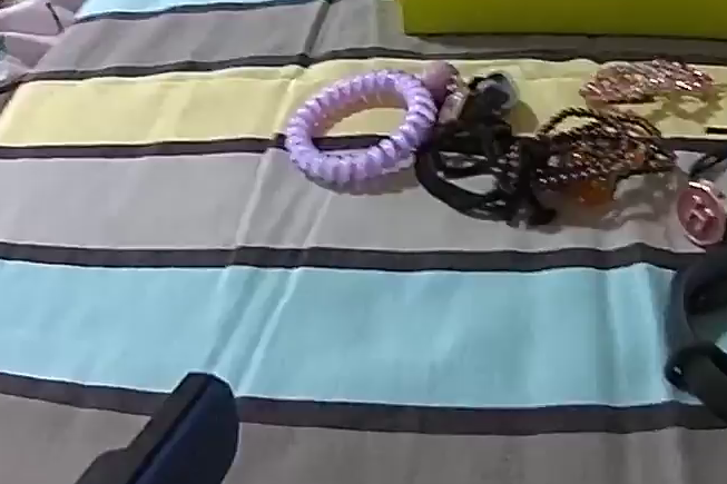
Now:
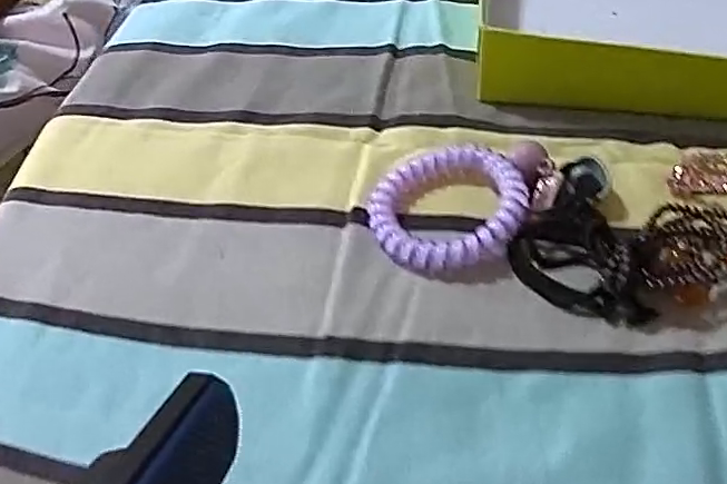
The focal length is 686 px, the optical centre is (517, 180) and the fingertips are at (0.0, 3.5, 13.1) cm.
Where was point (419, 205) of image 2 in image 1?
[335, 128]
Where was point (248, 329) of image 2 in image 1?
[176, 247]
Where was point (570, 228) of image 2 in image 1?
[475, 139]
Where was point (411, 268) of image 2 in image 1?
[321, 183]
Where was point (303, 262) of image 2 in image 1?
[228, 185]
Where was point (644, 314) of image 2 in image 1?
[545, 214]
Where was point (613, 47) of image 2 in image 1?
out of view
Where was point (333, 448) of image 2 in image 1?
[236, 345]
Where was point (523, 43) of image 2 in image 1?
out of view
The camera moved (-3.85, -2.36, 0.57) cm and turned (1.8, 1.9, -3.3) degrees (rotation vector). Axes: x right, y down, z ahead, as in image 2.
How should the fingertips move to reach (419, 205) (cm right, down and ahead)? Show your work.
Same point in image 1: (335, 128)
Lens distortion: small
Without the rotation = (335, 128) rotated by (-1.8, -1.9, 3.3) degrees = (314, 138)
Shift in x = 314 − 419 = -105 px
Pixels from centre = 314 − 517 = -203 px
Depth = (focal length × move right − pixels from centre × move ahead) / shift = (686 × (-3.85) − (-203) × 0.57) / (-105) = (-2641.1 − (-115.71)) / (-105) = -2525.39 / (-105) = 24.1 cm
Right of the camera = (x − centre x) × depth / focal length = (419 − 517) × 24.1 / 686 = -3.4 cm
Down from the camera = (y − centre y) × depth / focal length = (205 − 180) × 24.1 / 686 = 0.9 cm
Offset = (right, down, depth) − fingertips = (-3.4, 0.9, 24.1) − (0.0, 3.5, 13.1) = (-3.4, -2.6, 11.0) cm
Between the fingers? no
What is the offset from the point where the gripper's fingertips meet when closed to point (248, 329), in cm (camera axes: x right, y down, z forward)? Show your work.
Same point in image 1: (176, 247)
Lens distortion: too large to triangulate
Estimated depth ≈ 19.1 cm
Right of the camera ≈ -8.1 cm
Down from the camera ≈ 4.5 cm
Offset = (right, down, depth) − fingertips = (-8.1, 4.5, 19.1) − (0.0, 3.5, 13.1) = (-8.1, 1.0, 6.0) cm
Between the fingers? no
